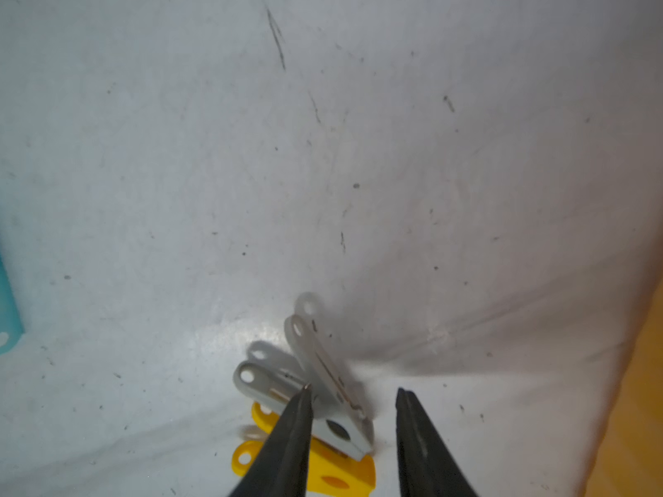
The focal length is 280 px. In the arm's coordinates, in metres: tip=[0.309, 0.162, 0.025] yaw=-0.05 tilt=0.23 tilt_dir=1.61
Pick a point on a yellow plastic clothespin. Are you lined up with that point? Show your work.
Yellow plastic clothespin: at (337, 476)
Spot straight below the gripper: (358, 381)
Error right in the image ≈ -0.007 m
Error up in the image ≈ -0.031 m
Image right, in the arm's axes = (cos(yaw), sin(yaw)) = (cos(-0.05), sin(-0.05)) = (0.999, -0.050)
Image up, in the arm's axes = (-sin(yaw), cos(yaw)) = (0.050, 0.999)
Move = error right * image right + error up * image up = -0.007 * (0.999, -0.050) + (-0.031) * (0.050, 0.999) = (-0.009, -0.031) m
New position = tip + move = (0.309, 0.162) + (-0.009, -0.031) = (0.300, 0.131) m
Length of the move = sqrt((-0.009)^2 + (-0.031)^2) = 0.032 m
Lined up (within 0.02 m)? 0.032 >= 0.02, so no
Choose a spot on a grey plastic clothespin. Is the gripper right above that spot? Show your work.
Grey plastic clothespin: at (325, 365)
Spot straight below the gripper: (358, 381)
Error right in the image ≈ -0.011 m
Error up in the image ≈ 0.008 m
Image right, in the arm's axes = (cos(yaw), sin(yaw)) = (cos(-0.05), sin(-0.05)) = (0.999, -0.050)
Image up, in the arm's axes = (-sin(yaw), cos(yaw)) = (0.050, 0.999)
Move = error right * image right + error up * image up = -0.011 * (0.999, -0.050) + 0.008 * (0.050, 0.999) = (-0.011, 0.009) m
New position = tip + move = (0.309, 0.162) + (-0.011, 0.009) = (0.298, 0.171) m
Length of the move = sqrt((-0.011)^2 + 0.009^2) = 0.014 m
Lined up (within 0.02 m)? 0.014 < 0.02, so yes
